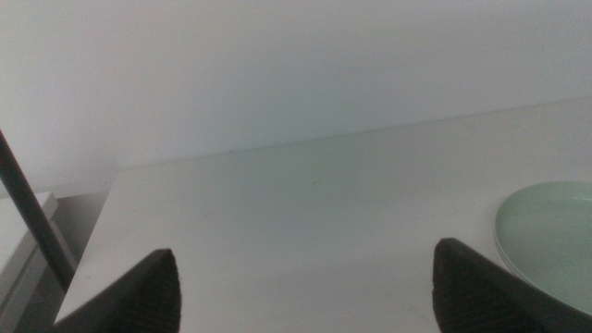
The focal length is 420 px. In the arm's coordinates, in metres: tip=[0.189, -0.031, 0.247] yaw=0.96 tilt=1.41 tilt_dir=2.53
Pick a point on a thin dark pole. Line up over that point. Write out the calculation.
Thin dark pole: pixel (33, 222)
Spot straight below the gripper: below the picture
Offset right in the picture ≈ -0.264 m
Offset up in the picture ≈ 0.239 m
Picture right, in the arm's axes = (cos(yaw), sin(yaw)) = (cos(0.96), sin(0.96)) = (0.574, 0.819)
Picture up, in the arm's axes = (-sin(yaw), cos(yaw)) = (-0.819, 0.574)
Move = offset right × picture right + offset up × picture up = -0.264 × (0.574, 0.819) + 0.239 × (-0.819, 0.574) = (-0.347, -0.079) m
New position = tip + move = (0.189, -0.031) + (-0.347, -0.079) = (-0.158, -0.110) m
Length of the move = √((-0.347)² + (-0.079)²) = 0.356 m
Lined up to begin with (within 0.02 m)? 0.356 ≥ 0.02, so no
